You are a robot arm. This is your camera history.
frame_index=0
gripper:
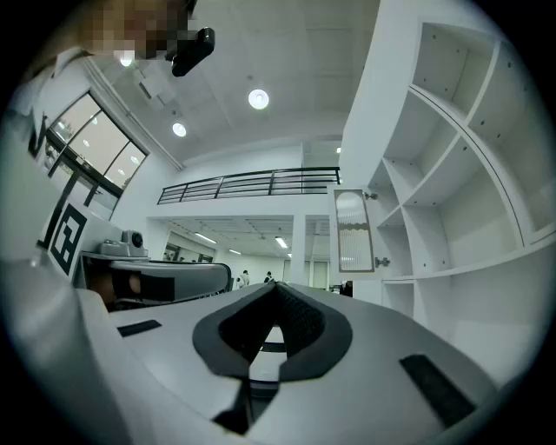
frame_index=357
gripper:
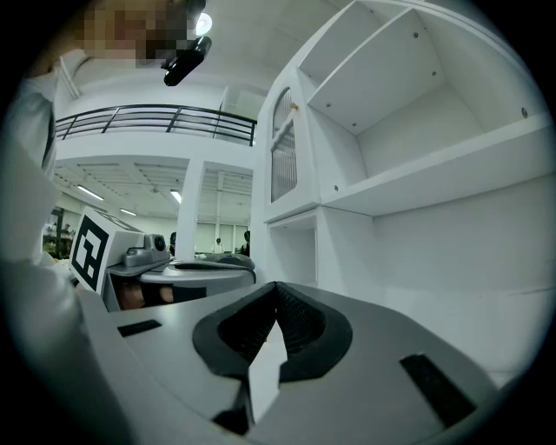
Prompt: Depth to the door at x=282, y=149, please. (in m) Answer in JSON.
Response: {"value_m": 0.44}

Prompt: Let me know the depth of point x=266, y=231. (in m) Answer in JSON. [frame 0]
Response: {"value_m": 3.76}

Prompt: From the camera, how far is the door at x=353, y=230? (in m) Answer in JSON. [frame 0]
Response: {"value_m": 0.74}

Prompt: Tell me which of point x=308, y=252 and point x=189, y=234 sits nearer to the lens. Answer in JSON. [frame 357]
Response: {"value": "point x=308, y=252"}

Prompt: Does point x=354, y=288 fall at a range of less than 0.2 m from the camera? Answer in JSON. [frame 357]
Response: {"value": false}

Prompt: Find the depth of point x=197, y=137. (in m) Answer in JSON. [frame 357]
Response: {"value_m": 1.66}

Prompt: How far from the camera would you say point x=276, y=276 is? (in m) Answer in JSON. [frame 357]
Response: {"value_m": 0.47}

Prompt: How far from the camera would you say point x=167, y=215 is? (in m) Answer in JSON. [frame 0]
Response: {"value_m": 3.21}

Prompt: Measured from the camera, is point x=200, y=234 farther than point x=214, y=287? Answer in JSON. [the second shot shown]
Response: {"value": true}

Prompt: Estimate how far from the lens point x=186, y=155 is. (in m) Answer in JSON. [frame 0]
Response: {"value_m": 4.15}

